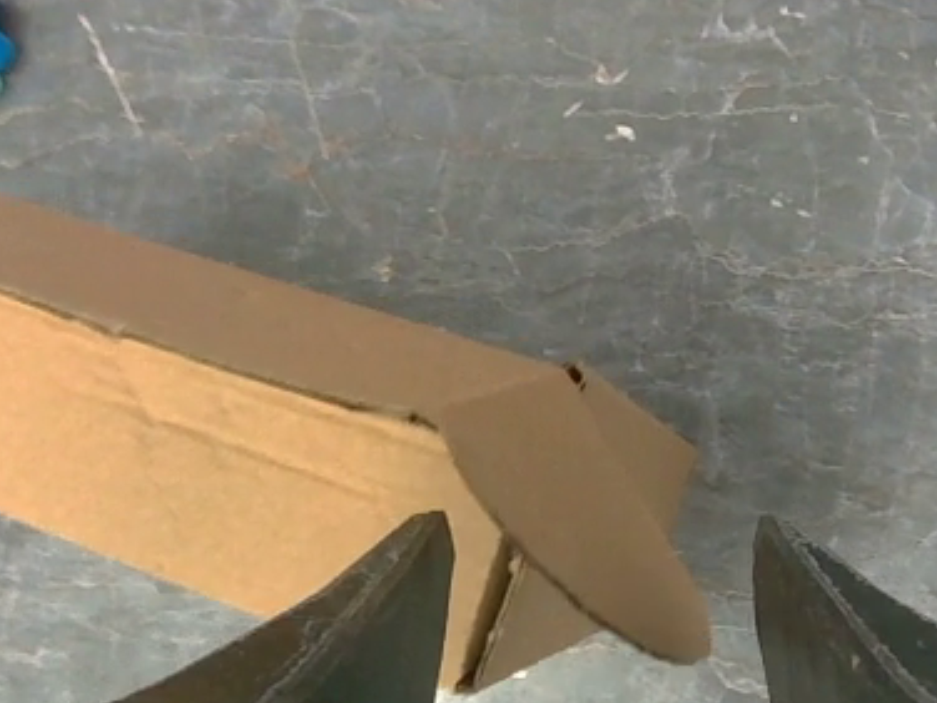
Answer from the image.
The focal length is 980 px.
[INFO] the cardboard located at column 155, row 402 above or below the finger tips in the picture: above
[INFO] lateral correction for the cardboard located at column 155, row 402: left by 84 mm
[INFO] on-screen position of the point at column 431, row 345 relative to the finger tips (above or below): above
